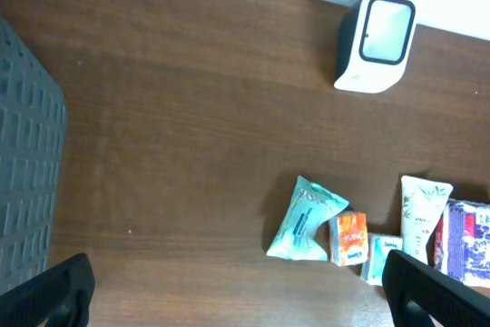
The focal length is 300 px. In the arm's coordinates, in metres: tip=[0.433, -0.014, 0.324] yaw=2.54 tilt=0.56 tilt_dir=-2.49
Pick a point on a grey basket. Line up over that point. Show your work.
Grey basket: at (6, 98)
Going straight down, the gripper lands at: (194, 204)
Error right in the image ≈ -0.150 m
Error up in the image ≈ 0.090 m
Image right, in the arm's axes = (cos(yaw), sin(yaw)) = (cos(2.54), sin(2.54)) = (-0.824, 0.566)
Image up, in the arm's axes = (-sin(yaw), cos(yaw)) = (-0.566, -0.824)
Move = error right × image right + error up × image up = -0.150 × (-0.824, 0.566) + 0.090 × (-0.566, -0.824) = (0.073, -0.159) m
New position = tip + move = (0.433, -0.014) + (0.073, -0.159) = (0.506, -0.173) m
Distance to move = √(0.073² + (-0.159)²) = 0.175 m
Already lined up (within 0.02 m)? 0.175 ≥ 0.02, so no
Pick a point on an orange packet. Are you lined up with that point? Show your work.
Orange packet: at (349, 240)
Going straight down, the gripper lands at: (194, 204)
Error right in the image ≈ 0.228 m
Error up in the image ≈ -0.052 m
Image right, in the arm's axes = (cos(yaw), sin(yaw)) = (cos(2.54), sin(2.54)) = (-0.824, 0.566)
Image up, in the arm's axes = (-sin(yaw), cos(yaw)) = (-0.566, -0.824)
Move = error right × image right + error up × image up = 0.228 × (-0.824, 0.566) + (-0.052) × (-0.566, -0.824) = (-0.158, 0.172) m
New position = tip + move = (0.433, -0.014) + (-0.158, 0.172) = (0.275, 0.158) m
Distance to move = √((-0.158)² + 0.172²) = 0.234 m
Lined up (within 0.02 m)? 0.234 ≥ 0.02, so no
